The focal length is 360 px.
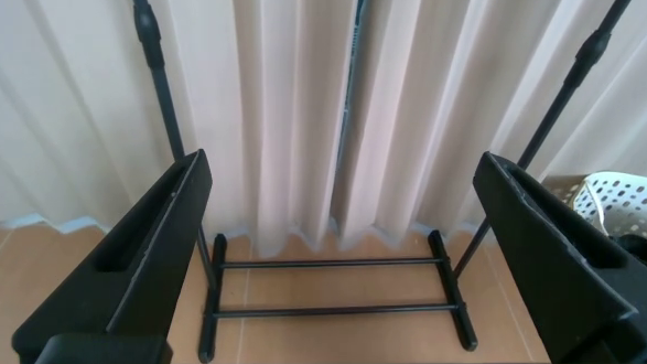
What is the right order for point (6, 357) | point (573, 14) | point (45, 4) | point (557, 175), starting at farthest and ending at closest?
1. point (557, 175)
2. point (6, 357)
3. point (573, 14)
4. point (45, 4)

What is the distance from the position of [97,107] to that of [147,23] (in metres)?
0.420

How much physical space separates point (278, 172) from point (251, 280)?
0.369 m

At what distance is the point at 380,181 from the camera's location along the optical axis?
1081 millimetres

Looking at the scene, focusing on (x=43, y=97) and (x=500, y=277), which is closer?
(x=43, y=97)

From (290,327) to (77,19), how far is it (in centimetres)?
89.3

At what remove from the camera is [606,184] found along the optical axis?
114.9 cm

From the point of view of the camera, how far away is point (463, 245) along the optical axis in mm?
1284

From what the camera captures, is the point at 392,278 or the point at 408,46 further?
the point at 392,278

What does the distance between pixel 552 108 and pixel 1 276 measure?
5.089 ft

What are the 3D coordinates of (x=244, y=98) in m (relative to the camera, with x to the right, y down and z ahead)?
(-0.188, -0.197, 0.853)

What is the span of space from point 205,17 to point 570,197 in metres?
1.136

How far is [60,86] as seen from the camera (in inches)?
31.79

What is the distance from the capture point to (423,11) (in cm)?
74.5

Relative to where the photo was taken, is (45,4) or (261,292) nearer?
(45,4)

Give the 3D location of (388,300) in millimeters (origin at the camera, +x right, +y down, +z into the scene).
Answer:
(197, 361, 1108)

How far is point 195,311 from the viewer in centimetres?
105.0

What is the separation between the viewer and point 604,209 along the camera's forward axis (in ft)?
3.957

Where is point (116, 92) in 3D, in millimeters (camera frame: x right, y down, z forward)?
(-474, -206, 816)

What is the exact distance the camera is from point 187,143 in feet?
2.975

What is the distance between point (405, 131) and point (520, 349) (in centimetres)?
70.2

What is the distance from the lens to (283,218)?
1.167 m

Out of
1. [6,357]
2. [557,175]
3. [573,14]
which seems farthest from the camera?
[557,175]
